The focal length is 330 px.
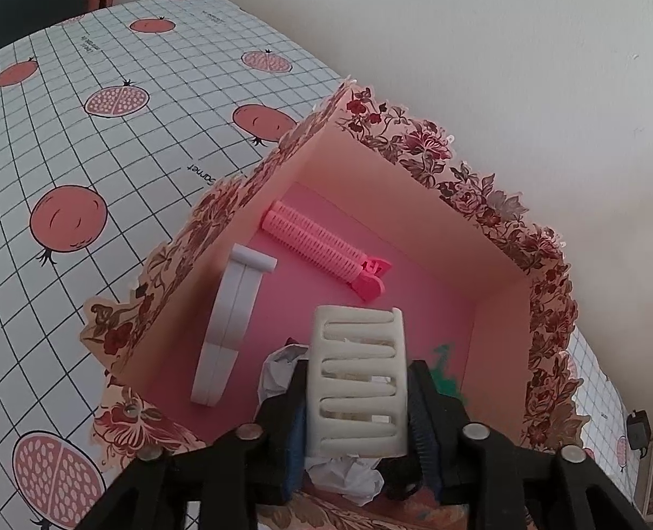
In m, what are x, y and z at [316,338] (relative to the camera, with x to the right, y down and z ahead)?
(-0.003, 0.023, 0.104)

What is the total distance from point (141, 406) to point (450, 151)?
239mm

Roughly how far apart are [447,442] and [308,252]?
0.638ft

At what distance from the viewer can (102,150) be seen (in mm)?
234

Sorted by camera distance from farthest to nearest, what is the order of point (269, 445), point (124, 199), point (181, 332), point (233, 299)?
point (124, 199), point (181, 332), point (233, 299), point (269, 445)

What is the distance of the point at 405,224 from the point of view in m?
0.283

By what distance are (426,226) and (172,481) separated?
264mm

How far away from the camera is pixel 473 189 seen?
236 millimetres

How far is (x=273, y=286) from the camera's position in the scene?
0.785ft

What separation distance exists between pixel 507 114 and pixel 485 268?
0.866 feet

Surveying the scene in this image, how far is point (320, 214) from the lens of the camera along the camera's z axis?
28.8 cm

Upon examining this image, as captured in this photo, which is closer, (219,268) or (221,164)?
(219,268)

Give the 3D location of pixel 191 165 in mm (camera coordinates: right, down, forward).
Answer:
(-119, -87, 264)

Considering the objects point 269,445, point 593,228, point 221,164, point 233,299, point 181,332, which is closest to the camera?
point 269,445

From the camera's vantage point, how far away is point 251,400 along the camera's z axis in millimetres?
193

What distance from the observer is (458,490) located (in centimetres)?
6.0

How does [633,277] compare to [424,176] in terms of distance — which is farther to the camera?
[633,277]

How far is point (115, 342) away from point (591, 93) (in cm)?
52.1

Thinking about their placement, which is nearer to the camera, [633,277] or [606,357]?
[633,277]

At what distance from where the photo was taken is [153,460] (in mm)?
64

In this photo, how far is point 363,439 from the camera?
0.087m

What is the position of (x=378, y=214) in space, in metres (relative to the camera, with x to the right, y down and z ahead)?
(0.046, -0.045, 0.288)

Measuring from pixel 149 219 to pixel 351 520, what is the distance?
233mm
